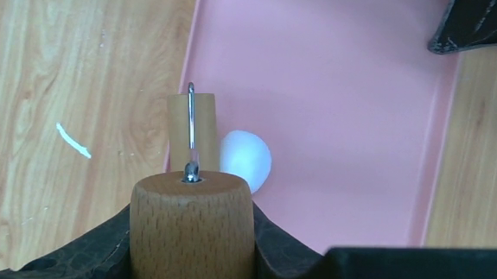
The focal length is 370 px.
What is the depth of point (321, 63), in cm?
29.5
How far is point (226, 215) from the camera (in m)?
0.085
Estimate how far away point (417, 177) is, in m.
0.313
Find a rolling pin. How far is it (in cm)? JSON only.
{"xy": [191, 237], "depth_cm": 8.2}
